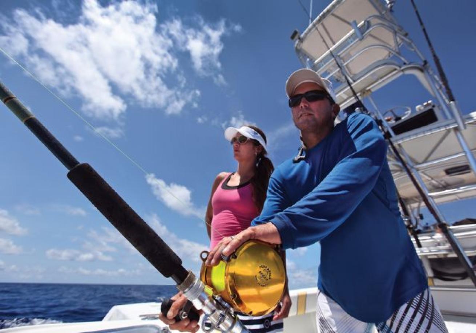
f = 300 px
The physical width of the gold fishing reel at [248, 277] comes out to 15.4 cm.
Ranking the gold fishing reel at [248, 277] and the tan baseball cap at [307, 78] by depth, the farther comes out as the tan baseball cap.
